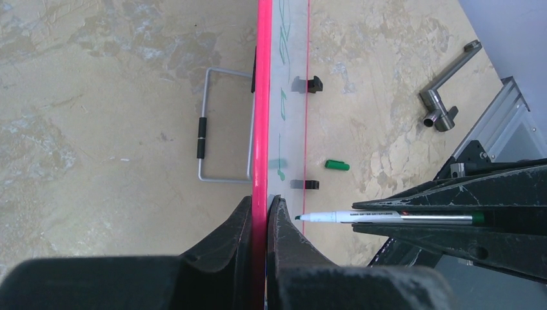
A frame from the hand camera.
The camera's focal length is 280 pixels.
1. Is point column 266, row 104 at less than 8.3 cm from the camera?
No.
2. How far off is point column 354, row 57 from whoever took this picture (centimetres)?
47.1 cm.
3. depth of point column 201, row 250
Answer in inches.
3.1 in.
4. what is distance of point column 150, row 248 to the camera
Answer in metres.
0.344 m.
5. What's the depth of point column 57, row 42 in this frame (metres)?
0.314 m.
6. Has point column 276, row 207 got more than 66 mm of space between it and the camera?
Yes.
